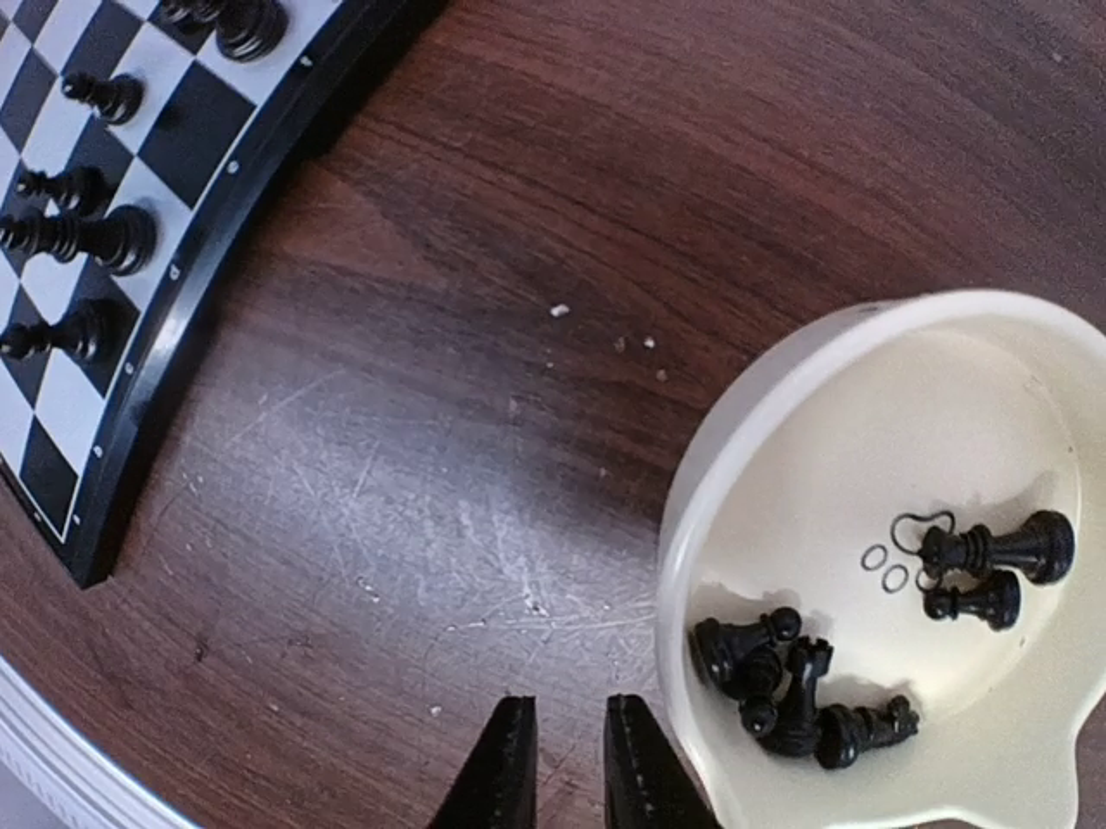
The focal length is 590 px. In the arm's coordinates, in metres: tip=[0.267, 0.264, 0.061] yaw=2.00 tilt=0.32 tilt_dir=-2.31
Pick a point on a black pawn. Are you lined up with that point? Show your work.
Black pawn: at (996, 600)
Where the gripper would land: (596, 601)
Gap right in the picture ≈ 0.100 m
Gap up in the picture ≈ 0.004 m
Picture right, in the arm's axes = (cos(yaw), sin(yaw)) = (cos(2.00), sin(2.00)) = (-0.416, 0.909)
Picture up, in the arm's axes = (-sin(yaw), cos(yaw)) = (-0.909, -0.416)
Move = gap right × picture right + gap up × picture up = 0.100 × (-0.416, 0.909) + 0.004 × (-0.909, -0.416) = (-0.045, 0.089) m
Target = tip + move = (0.267, 0.264) + (-0.045, 0.089) = (0.222, 0.353) m
Distance to move = √((-0.045)² + 0.089²) = 0.100 m
Lined up (within 0.02 m)? 0.100 ≥ 0.02, so no
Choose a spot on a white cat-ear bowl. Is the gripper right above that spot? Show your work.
White cat-ear bowl: at (958, 401)
Where the gripper would land: (596, 601)
Gap right in the picture ≈ 0.085 m
Gap up in the picture ≈ 0.051 m
Picture right, in the arm's axes = (cos(yaw), sin(yaw)) = (cos(2.00), sin(2.00)) = (-0.416, 0.909)
Picture up, in the arm's axes = (-sin(yaw), cos(yaw)) = (-0.909, -0.416)
Move = gap right × picture right + gap up × picture up = 0.085 × (-0.416, 0.909) + 0.051 × (-0.909, -0.416) = (-0.082, 0.056) m
Target = tip + move = (0.267, 0.264) + (-0.082, 0.056) = (0.185, 0.320) m
Distance to move = √((-0.082)² + 0.056²) = 0.099 m
Lined up (within 0.02 m)? 0.099 ≥ 0.02, so no
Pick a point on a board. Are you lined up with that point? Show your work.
Board: at (216, 128)
Where the gripper would land: (596, 601)
Gap right in the picture ≈ -0.091 m
Gap up in the picture ≈ 0.124 m
Picture right, in the arm's axes = (cos(yaw), sin(yaw)) = (cos(2.00), sin(2.00)) = (-0.416, 0.909)
Picture up, in the arm's axes = (-sin(yaw), cos(yaw)) = (-0.909, -0.416)
Move = gap right × picture right + gap up × picture up = -0.091 × (-0.416, 0.909) + 0.124 × (-0.909, -0.416) = (-0.075, -0.134) m
Target = tip + move = (0.267, 0.264) + (-0.075, -0.134) = (0.192, 0.130) m
Distance to move = √((-0.075)² + (-0.134)²) = 0.154 m
Lined up (within 0.02 m)? 0.154 ≥ 0.02, so no
